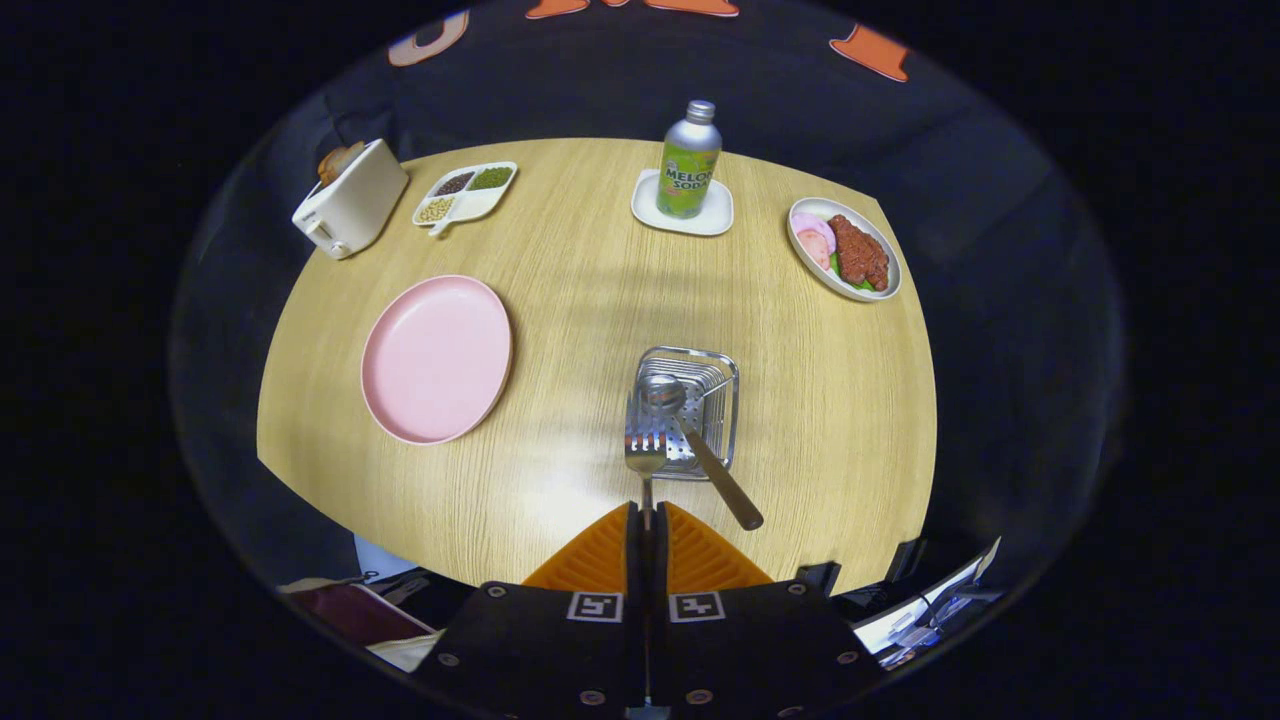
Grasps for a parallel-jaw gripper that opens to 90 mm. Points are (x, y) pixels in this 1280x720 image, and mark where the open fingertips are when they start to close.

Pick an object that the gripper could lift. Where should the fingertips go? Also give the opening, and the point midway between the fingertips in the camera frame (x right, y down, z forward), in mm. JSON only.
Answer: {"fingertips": [[678, 504], [773, 473]], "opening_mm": 59, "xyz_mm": [44, 74, 168]}

